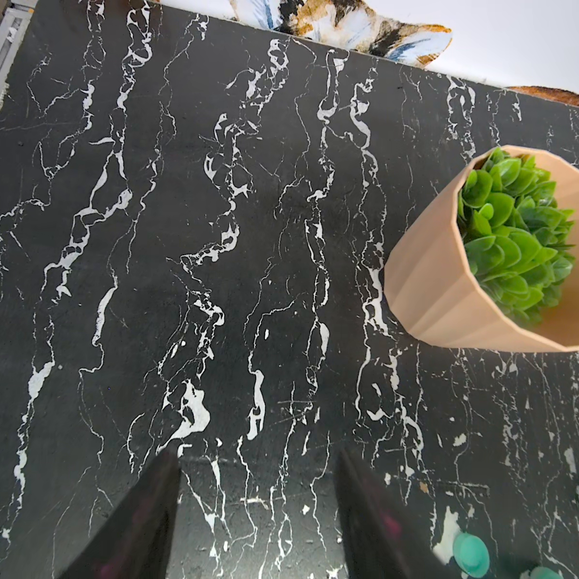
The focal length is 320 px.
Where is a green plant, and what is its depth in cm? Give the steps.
Position in the image: (513, 224)
Opposite edges: (477, 168), (558, 302)
Size in pixels = sqrt((558 - 477)^2 + (302 - 168)^2) = 157 px
Actual size ≈ 10.3 cm
Depth = focal length * actual size / size in pixels = 320 * 10.3 / 157 = 21.0 cm
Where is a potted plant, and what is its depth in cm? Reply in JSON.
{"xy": [539, 288], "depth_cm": 21.3}
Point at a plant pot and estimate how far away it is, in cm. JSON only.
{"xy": [442, 308], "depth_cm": 22.7}
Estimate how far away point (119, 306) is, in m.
0.28
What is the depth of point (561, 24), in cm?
37.2
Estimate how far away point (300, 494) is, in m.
0.26
